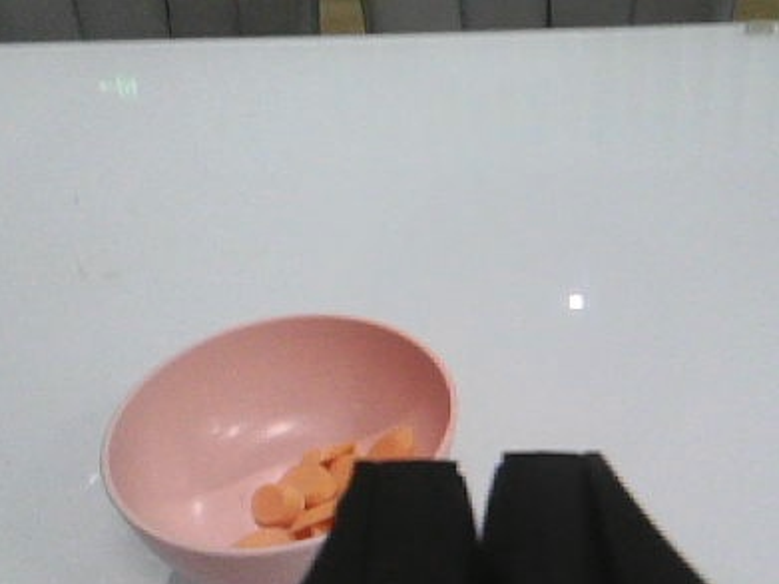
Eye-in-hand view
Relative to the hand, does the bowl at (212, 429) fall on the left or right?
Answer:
Left, as far as I can tell.
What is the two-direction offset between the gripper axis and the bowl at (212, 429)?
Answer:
Move the gripper 10.6 cm to the left and 13.7 cm down.
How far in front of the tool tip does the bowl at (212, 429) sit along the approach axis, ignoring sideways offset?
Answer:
Roughly 25.8 cm.
